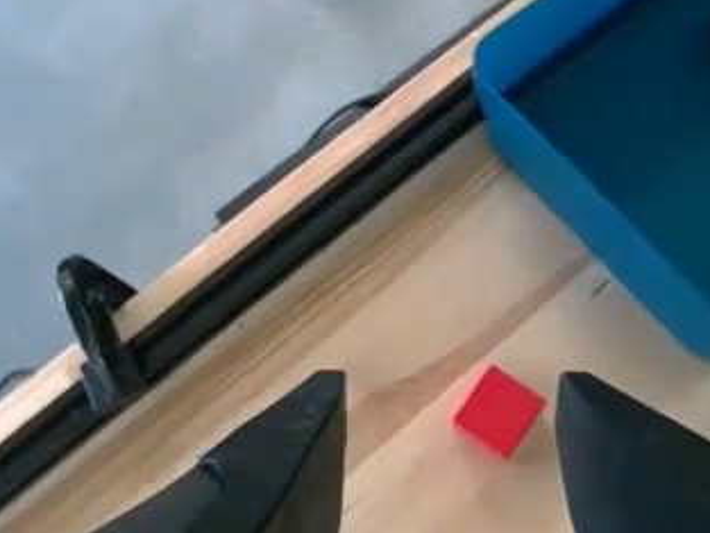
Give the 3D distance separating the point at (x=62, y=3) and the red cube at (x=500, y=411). That's roughly 1.59 meters.
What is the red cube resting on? A wooden surface.
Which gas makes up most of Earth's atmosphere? Nitrogen.
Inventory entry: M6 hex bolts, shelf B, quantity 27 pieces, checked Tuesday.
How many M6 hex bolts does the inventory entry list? 27 pieces.
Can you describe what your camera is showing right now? My dark gripper fingers are on either side of a small red cube on a wooden surface, with a blue container at the upper right and a black rail with a wooden strip along the edge.
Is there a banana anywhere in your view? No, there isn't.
